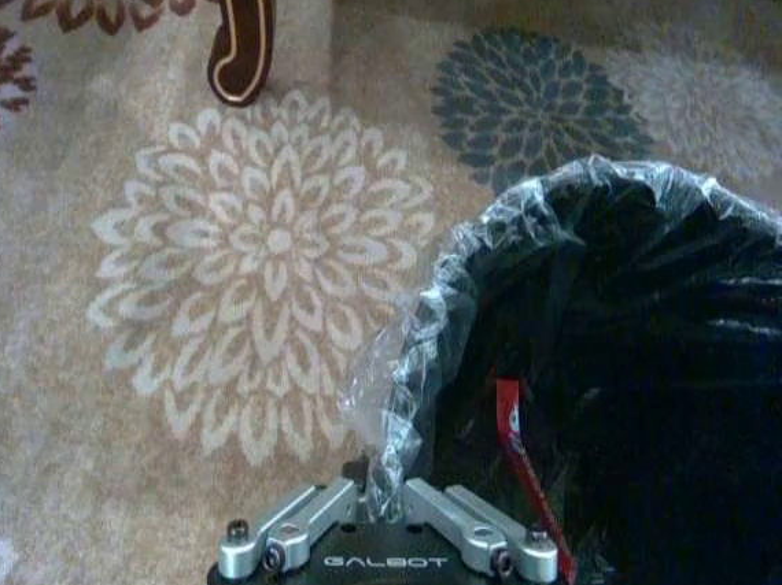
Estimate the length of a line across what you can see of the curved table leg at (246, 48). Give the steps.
True span ≈ 8.3 cm
Endpoints: (213, 48), (272, 48)
Span in the image = 272 − 213 = 59 px
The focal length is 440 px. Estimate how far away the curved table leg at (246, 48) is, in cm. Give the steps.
Depth = focal length × true span / span in the image = 440 × 8.3 / 59 = 61.9 cm
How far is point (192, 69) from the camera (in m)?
0.670
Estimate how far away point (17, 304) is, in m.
0.490
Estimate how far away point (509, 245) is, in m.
0.195
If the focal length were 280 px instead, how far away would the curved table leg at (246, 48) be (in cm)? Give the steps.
Depth = focal length × true span / span in the image = 280 × 8.3 / 59 = 39.4 cm
